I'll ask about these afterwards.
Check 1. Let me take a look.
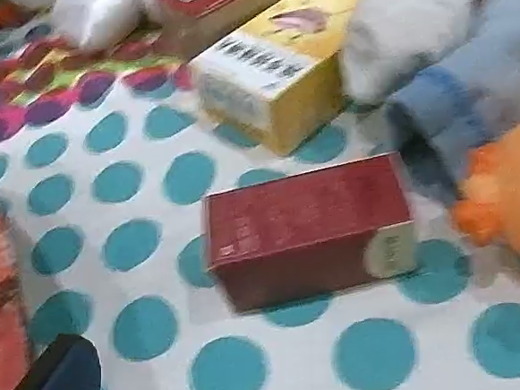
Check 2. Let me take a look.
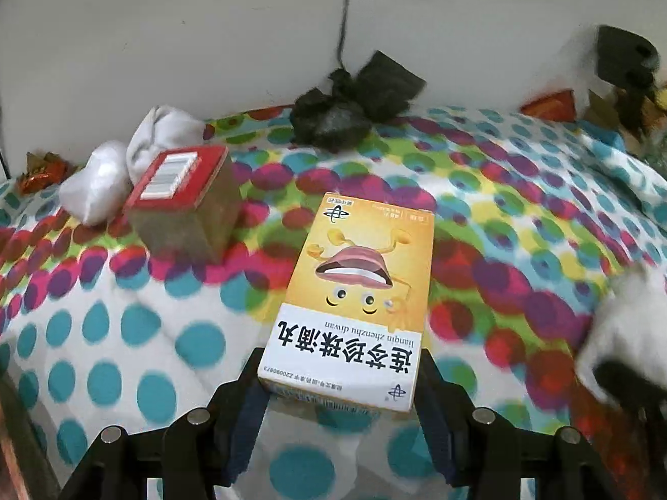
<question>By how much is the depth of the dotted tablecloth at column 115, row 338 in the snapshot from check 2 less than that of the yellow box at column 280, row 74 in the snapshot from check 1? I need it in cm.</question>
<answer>8.4 centimetres</answer>
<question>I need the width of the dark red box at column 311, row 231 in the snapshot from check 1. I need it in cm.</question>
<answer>3.9 centimetres</answer>
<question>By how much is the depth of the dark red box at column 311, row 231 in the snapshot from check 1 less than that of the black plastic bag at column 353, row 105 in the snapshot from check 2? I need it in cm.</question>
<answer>3.3 centimetres</answer>
